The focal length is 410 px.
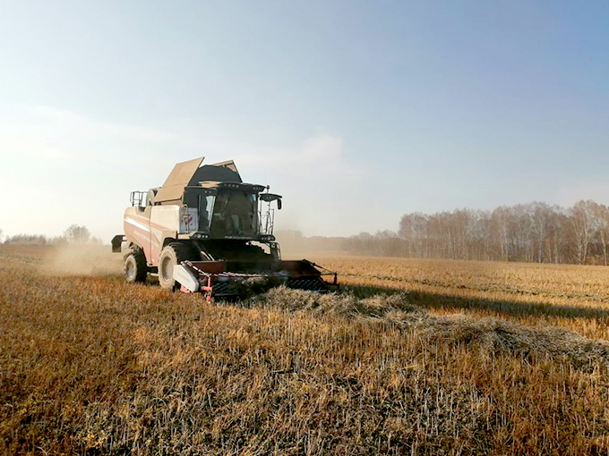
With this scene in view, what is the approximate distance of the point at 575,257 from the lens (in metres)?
44.8

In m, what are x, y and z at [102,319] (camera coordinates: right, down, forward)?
(-3.24, 1.48, 6.60)

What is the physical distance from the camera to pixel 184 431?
10.4 ft

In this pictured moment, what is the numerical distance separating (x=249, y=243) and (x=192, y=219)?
2196 millimetres

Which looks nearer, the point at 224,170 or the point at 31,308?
the point at 31,308

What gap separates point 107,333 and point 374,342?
3633mm

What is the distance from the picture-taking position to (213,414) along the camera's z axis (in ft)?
11.3

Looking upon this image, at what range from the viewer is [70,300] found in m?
8.21

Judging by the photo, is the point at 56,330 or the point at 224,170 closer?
the point at 56,330

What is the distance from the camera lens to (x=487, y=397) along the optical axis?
383 centimetres

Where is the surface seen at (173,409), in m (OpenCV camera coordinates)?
(-1.12, 1.56, 3.53)

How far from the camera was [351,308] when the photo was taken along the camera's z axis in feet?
24.3

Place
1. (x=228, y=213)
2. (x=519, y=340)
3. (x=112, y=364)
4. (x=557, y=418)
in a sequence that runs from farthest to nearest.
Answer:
(x=228, y=213), (x=519, y=340), (x=112, y=364), (x=557, y=418)

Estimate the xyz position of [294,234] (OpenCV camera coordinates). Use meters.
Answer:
(-1.18, 0.77, 46.71)

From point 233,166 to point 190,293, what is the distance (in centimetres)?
444

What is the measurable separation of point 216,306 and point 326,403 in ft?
15.9

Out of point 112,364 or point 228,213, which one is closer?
point 112,364

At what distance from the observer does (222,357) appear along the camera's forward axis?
4.69 meters

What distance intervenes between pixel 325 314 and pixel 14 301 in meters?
6.03

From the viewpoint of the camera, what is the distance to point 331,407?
3576 mm

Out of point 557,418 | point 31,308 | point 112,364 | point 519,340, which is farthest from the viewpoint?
point 31,308

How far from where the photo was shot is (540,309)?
377 inches

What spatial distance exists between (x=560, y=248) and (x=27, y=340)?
176 ft
